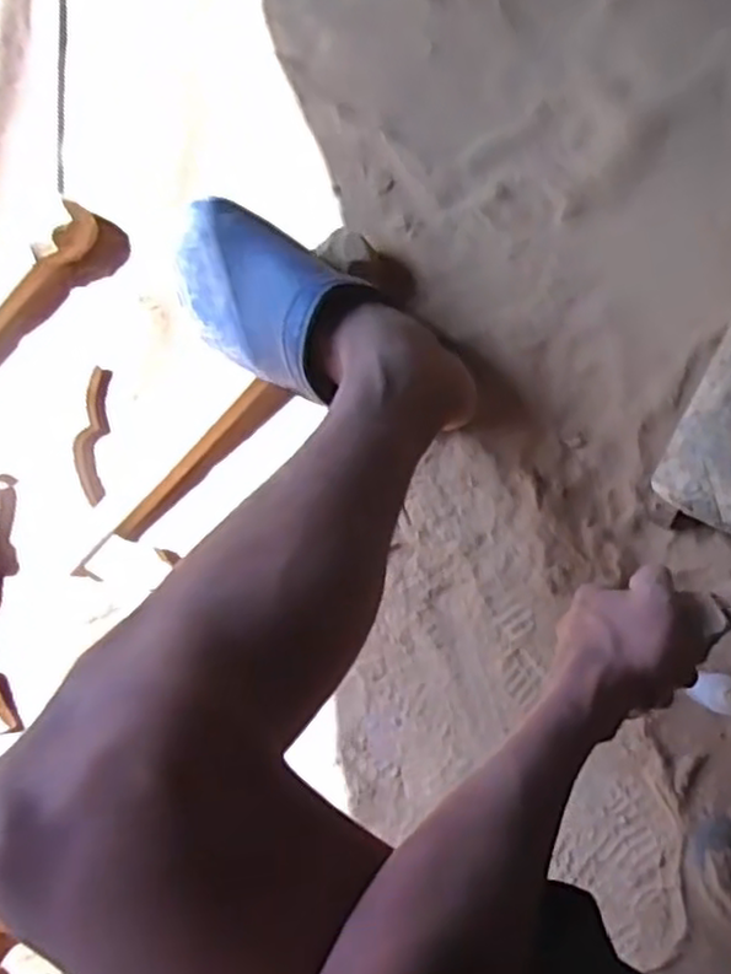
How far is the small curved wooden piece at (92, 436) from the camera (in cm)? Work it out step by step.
Edges: (100, 367), (88, 505)
Real size: about 12.6 cm
Size in pixels = sqrt((100 - 88)^2 + (505 - 367)^2) = 139 px
Focal length: about 850 px
Depth = focal length * real size / size in pixels = 850 * 12.6 / 139 = 77.1 cm
